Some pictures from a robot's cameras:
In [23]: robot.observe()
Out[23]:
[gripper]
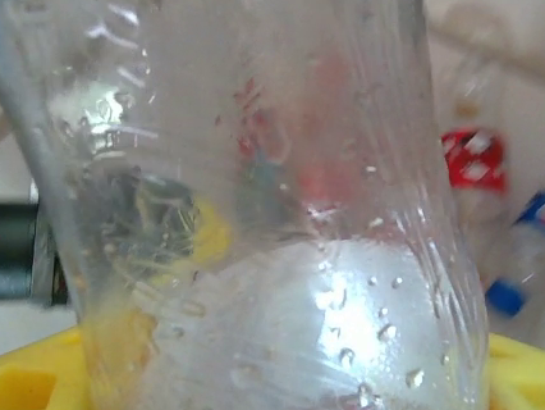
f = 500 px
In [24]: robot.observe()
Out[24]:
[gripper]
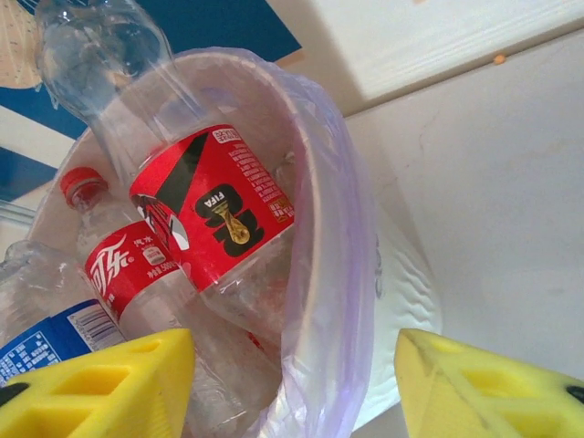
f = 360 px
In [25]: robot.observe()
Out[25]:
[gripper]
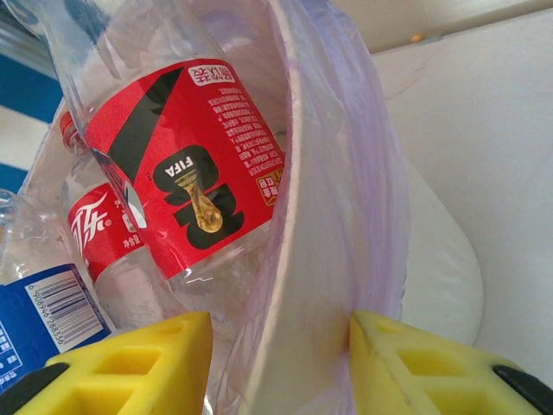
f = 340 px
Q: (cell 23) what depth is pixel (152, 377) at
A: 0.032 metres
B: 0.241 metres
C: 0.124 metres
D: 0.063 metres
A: D: 0.063 metres
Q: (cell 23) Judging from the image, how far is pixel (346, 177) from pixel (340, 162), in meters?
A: 0.002 metres
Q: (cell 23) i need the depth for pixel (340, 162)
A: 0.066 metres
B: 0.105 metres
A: A: 0.066 metres
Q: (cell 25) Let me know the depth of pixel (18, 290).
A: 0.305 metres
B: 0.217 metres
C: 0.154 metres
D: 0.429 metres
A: C: 0.154 metres
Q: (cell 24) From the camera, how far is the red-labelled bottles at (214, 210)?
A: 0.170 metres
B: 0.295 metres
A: A: 0.170 metres
